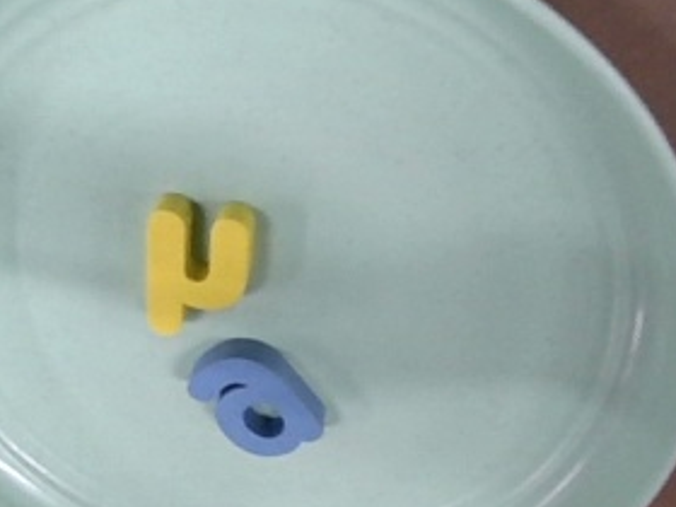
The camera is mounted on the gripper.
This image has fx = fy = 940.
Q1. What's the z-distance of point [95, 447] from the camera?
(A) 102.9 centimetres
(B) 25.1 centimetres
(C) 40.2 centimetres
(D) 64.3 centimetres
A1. B

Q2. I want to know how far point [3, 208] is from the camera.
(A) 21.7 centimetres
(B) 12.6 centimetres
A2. A

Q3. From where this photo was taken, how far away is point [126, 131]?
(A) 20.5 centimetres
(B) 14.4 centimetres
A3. A

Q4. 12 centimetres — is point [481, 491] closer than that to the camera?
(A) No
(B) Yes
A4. A

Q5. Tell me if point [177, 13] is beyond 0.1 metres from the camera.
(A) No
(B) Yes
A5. B

